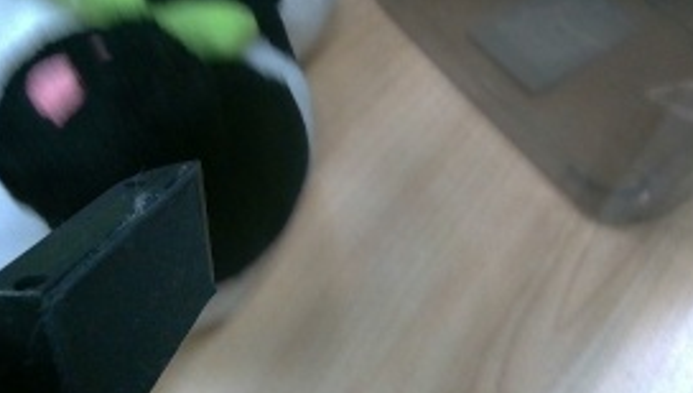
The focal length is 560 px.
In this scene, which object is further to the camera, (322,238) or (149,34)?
(322,238)

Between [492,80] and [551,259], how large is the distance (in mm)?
77

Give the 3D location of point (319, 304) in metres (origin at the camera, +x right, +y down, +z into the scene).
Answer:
(-0.009, 0.041, 0.214)

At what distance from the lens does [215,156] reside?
0.152m

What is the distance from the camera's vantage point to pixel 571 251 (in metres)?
0.209

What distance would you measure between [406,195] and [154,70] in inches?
4.74

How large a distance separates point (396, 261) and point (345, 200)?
36mm

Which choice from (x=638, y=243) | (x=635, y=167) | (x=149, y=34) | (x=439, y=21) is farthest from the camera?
(x=439, y=21)

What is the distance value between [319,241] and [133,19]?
4.39 inches

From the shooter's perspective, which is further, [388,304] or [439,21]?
[439,21]

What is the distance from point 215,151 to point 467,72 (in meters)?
0.133

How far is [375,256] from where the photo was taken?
0.723ft

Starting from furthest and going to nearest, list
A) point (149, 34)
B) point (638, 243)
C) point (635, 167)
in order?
1. point (638, 243)
2. point (635, 167)
3. point (149, 34)

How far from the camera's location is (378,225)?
0.227 meters

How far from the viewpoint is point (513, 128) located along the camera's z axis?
0.775ft

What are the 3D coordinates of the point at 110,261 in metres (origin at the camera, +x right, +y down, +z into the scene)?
(-0.027, 0.007, 0.069)

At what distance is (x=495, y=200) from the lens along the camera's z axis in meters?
0.225

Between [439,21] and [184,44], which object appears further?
[439,21]

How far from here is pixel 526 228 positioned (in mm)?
216

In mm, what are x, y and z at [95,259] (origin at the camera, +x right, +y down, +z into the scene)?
(-28, 7, 66)

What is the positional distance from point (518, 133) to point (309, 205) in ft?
0.313

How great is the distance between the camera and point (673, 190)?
187 millimetres

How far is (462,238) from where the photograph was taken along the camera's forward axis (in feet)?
0.717
